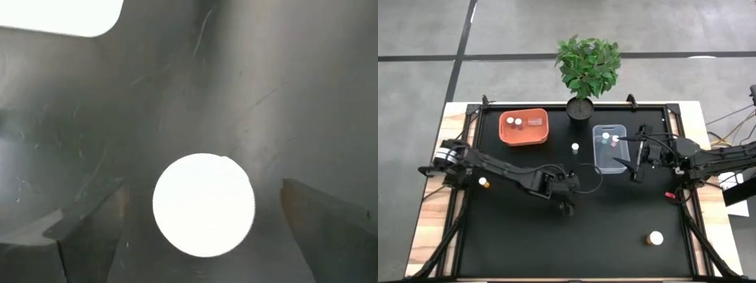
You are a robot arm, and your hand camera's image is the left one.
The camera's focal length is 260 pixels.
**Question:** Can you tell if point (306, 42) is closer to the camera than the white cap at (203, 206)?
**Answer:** No

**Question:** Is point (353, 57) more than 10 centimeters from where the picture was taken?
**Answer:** Yes

